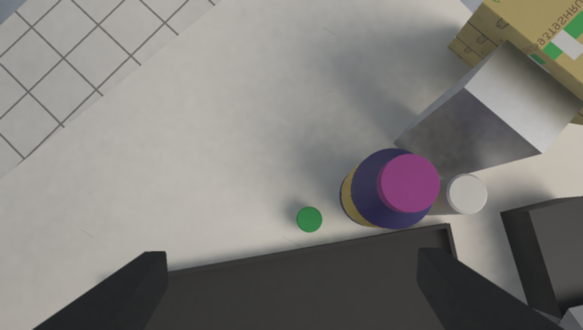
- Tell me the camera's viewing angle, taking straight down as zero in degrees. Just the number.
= 7
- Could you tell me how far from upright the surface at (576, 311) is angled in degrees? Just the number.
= 50
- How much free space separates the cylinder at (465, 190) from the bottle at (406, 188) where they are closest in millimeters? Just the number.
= 8
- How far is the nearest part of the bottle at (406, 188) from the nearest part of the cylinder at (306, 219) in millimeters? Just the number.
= 18
